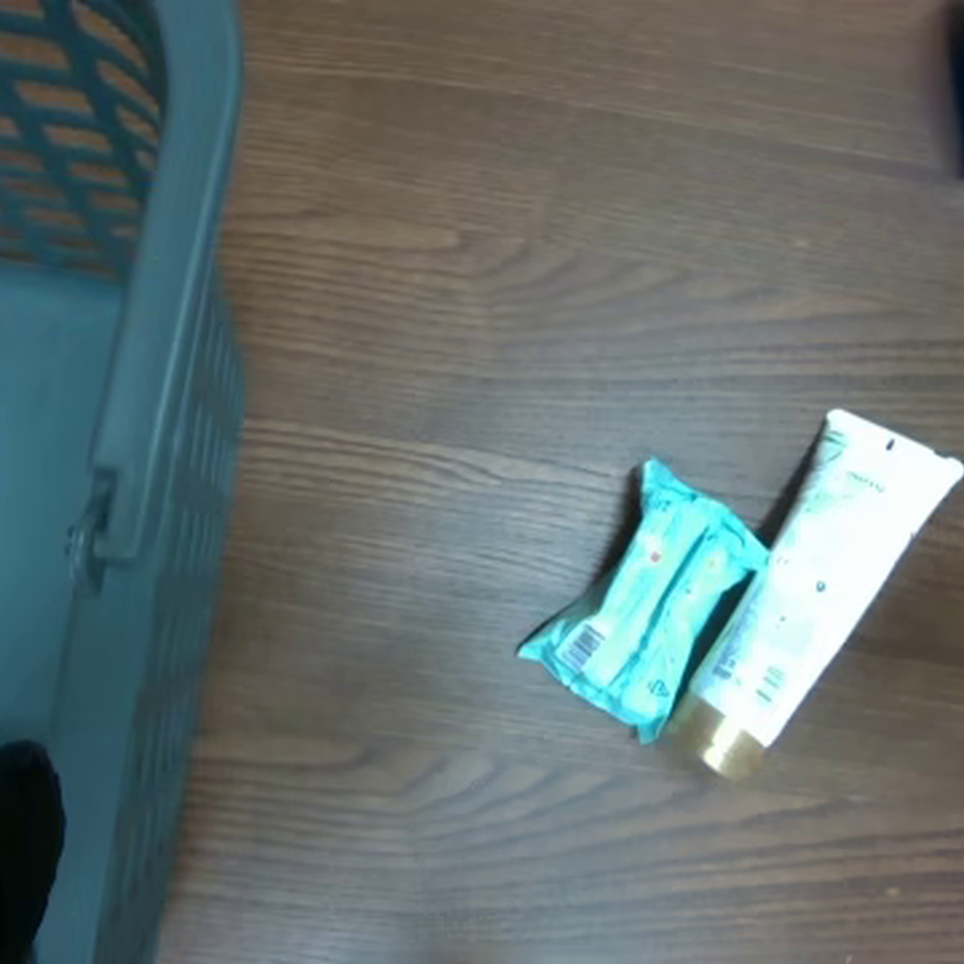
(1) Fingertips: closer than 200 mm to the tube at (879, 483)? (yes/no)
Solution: No
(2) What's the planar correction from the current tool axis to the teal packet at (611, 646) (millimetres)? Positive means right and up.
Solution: 54, -196
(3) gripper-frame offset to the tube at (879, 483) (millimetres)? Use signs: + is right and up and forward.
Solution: 198, -130, 344
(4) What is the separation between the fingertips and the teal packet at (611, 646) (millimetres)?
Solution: 354
